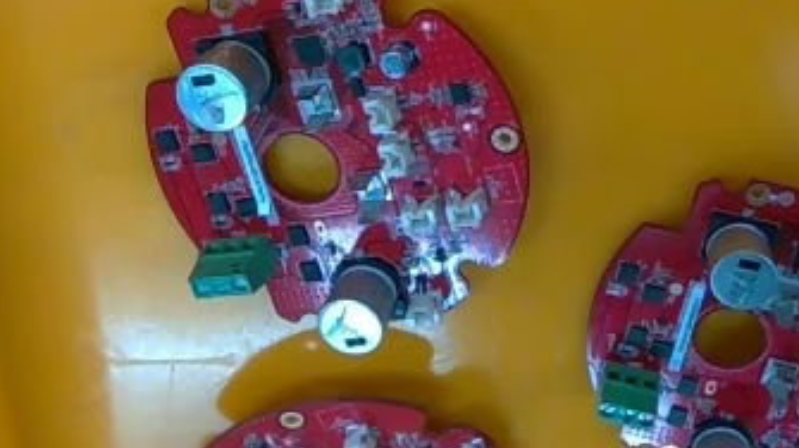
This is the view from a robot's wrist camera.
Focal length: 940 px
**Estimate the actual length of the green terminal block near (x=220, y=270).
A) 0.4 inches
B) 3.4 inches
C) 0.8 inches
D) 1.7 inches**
C

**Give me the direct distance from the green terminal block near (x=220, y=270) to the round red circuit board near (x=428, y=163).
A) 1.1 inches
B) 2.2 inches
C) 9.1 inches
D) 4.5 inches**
B

